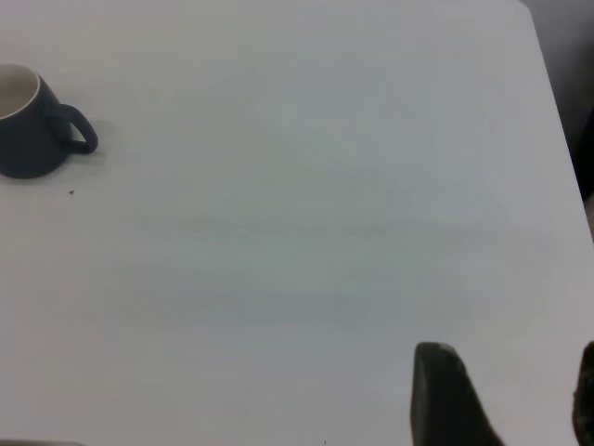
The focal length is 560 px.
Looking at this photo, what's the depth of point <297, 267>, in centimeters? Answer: 52.6 cm, roughly.
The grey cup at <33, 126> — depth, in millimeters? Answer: Close to 531 mm.
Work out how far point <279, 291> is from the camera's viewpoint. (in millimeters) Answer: It's roughly 513 mm from the lens.
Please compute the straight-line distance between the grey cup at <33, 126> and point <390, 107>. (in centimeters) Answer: Roughly 36.6 cm in a straight line.
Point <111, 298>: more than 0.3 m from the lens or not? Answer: Yes
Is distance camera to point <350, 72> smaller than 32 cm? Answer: No
